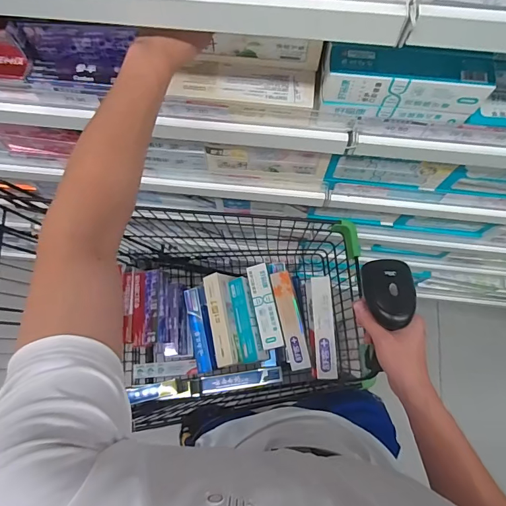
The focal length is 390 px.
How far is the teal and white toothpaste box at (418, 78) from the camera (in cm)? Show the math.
Opposite edges: (322, 70), (495, 85)
True span ≈ 23.3 cm
Span in pixels = √((495 − 322)² + (85 − 70)²) = 174 px
Distance = focal length × true span ÷ span in pixels = 390 × 23.3 ÷ 174 = 52.2 cm
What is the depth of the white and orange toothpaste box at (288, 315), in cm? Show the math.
Opposite edges: (279, 271), (302, 369)
True span ≈ 24.1 cm
Span in pixels = √((302 − 279)² + (369 − 271)²) = 101 px
Distance = focal length × true span ÷ span in pixels = 390 × 24.1 ÷ 101 = 93.1 cm
